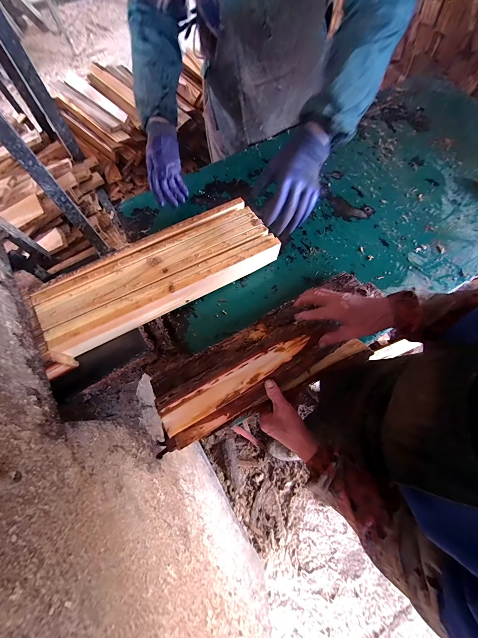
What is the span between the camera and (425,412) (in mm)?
293

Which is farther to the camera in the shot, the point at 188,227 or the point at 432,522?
the point at 188,227

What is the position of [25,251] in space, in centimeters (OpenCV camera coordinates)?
(-56.5, -17.7, 65.9)

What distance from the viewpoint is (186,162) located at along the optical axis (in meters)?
1.537

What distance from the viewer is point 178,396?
17.94 inches

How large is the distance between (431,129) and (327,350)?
2.620ft

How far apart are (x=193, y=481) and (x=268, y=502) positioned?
1.673ft

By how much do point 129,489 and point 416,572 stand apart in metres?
0.454

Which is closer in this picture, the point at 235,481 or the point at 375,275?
the point at 375,275

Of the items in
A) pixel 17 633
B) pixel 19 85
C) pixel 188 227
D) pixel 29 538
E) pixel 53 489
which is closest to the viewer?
pixel 17 633

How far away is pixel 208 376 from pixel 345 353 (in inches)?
11.15

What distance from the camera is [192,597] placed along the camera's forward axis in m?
0.470

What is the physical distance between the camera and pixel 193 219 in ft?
1.913

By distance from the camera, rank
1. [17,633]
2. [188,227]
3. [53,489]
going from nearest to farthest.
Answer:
1. [17,633]
2. [53,489]
3. [188,227]

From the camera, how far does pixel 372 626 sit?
39.76 inches

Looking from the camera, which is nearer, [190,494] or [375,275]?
[375,275]

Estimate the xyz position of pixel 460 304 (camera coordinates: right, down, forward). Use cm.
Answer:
(32.4, -2.2, 36.6)

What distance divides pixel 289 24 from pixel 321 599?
1899 mm

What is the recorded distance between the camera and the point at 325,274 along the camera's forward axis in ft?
2.049

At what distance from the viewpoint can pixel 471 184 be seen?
686 mm

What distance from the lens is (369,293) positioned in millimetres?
535

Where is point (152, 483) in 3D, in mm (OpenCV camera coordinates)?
(-195, 371, 565)

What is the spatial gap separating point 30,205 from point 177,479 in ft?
3.120
